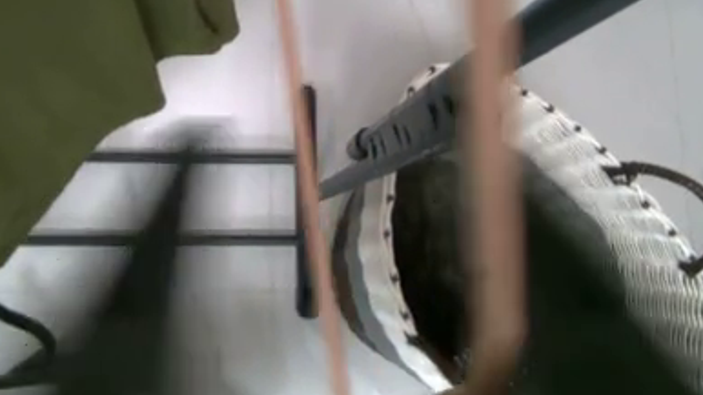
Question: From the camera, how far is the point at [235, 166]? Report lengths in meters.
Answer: About 1.05 m

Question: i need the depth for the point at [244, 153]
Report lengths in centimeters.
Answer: About 106 cm

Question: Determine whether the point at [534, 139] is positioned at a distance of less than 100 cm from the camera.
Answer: Yes

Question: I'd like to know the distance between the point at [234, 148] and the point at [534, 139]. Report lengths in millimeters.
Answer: About 519 mm

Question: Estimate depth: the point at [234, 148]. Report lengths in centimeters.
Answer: About 105 cm

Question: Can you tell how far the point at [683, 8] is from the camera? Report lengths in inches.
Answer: About 51 in

